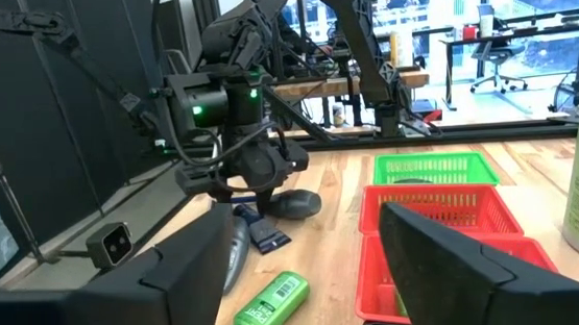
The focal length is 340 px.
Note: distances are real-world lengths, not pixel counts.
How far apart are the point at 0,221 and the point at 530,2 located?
5266 millimetres

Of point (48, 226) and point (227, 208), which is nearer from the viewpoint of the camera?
point (227, 208)

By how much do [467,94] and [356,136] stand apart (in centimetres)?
430.0

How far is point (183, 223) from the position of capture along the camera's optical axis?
0.543m

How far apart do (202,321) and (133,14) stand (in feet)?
12.202

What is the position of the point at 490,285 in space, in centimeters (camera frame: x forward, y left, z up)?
(6.5, -3.8, -2.4)

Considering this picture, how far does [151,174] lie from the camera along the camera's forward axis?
336.7cm

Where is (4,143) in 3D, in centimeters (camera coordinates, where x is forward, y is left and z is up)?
(202.4, 175.1, 11.9)

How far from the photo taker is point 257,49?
1.313 ft

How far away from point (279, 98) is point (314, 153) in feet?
0.487

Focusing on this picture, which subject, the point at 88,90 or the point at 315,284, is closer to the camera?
the point at 315,284

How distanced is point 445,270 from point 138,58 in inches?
148.14

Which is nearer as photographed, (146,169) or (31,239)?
(31,239)

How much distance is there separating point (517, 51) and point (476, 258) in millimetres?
4874

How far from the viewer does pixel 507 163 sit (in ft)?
1.962

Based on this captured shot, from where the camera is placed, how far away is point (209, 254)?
0.081 m

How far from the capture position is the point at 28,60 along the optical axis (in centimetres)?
220.9

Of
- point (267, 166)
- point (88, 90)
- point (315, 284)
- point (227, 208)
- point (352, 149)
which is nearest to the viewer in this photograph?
point (227, 208)

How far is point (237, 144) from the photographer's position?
419 millimetres

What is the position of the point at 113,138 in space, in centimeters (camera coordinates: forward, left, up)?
(293.4, 154.7, 21.5)

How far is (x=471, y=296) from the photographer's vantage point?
0.072 m

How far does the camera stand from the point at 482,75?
4273 millimetres

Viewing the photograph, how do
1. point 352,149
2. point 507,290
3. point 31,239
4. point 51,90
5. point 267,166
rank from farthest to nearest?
point 51,90 → point 31,239 → point 352,149 → point 267,166 → point 507,290
